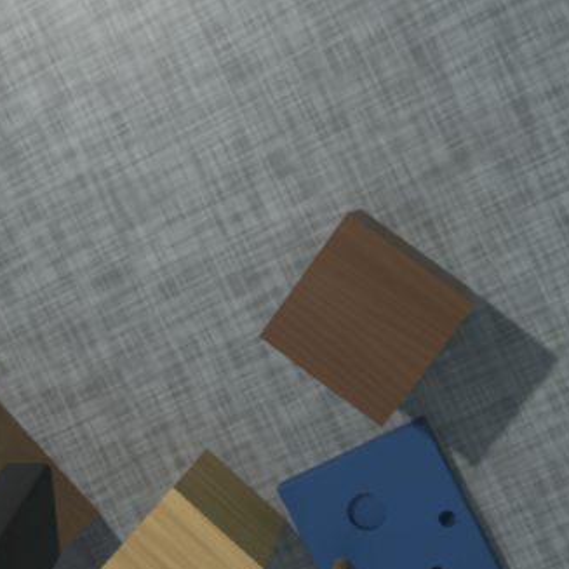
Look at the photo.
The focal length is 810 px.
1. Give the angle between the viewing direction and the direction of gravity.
13°.
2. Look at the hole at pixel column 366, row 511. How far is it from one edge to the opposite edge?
1.4 cm.
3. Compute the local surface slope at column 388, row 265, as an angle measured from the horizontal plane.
0°.
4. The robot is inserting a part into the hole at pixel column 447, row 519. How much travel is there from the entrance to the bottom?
0.6 cm.
